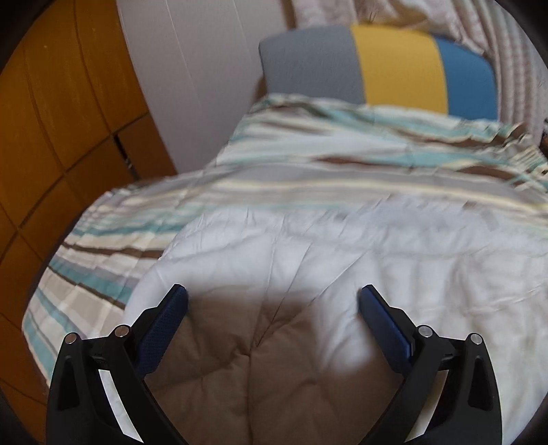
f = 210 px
[INFO] depth to the spot at (127, 144) (cm): 103.6
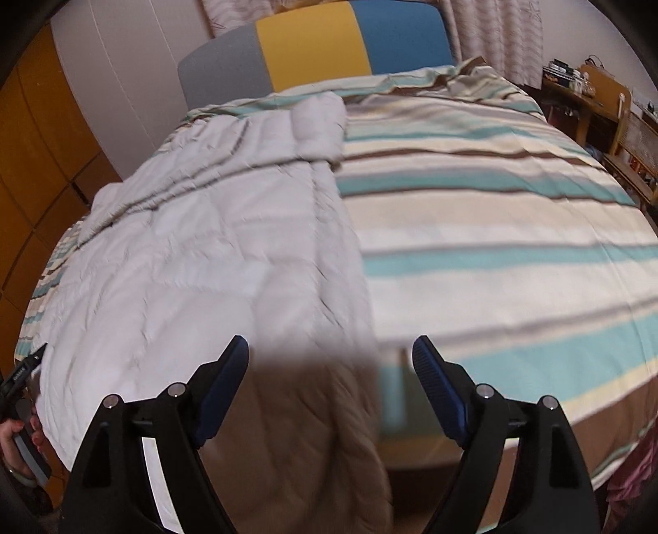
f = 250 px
[INFO] depth to the spot at (142, 379) (cm): 12.6
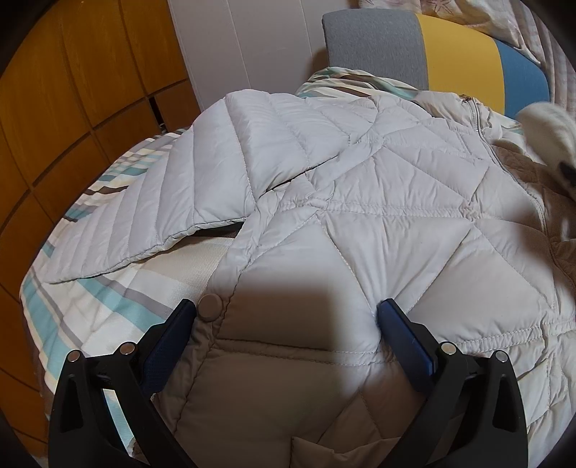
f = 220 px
[INFO] depth to the spot at (390, 194) (cm): 12.8
